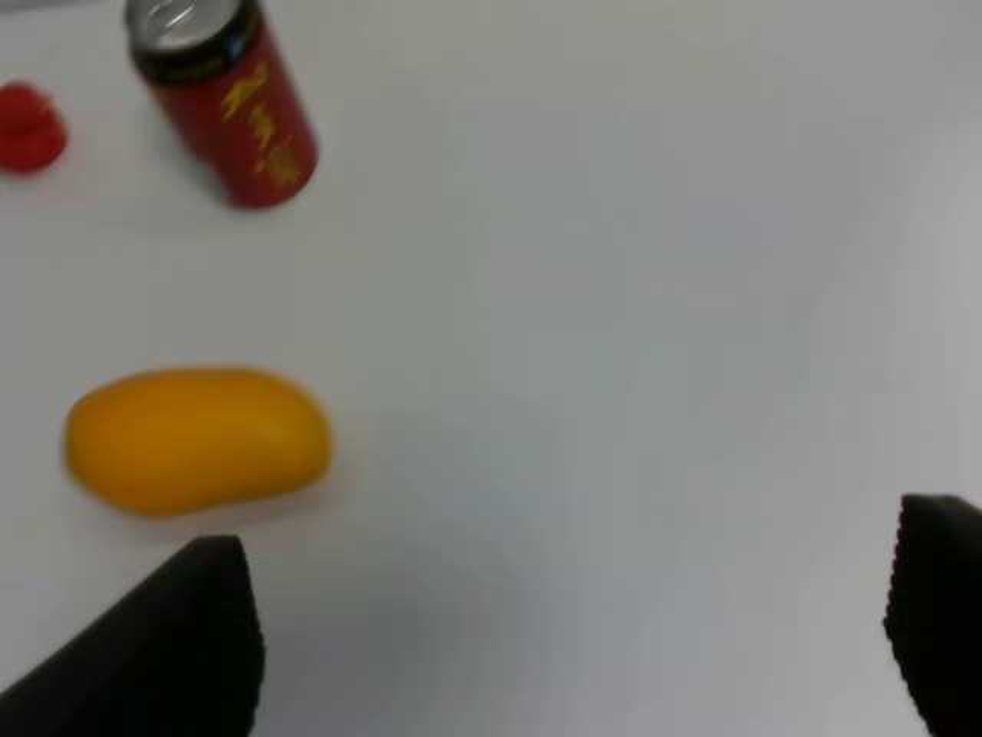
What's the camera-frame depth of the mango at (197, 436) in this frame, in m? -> I'd say 0.377 meters.
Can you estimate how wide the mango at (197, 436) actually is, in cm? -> I'd say 5.9 centimeters.
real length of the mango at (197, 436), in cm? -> I'd say 10.5 centimeters.
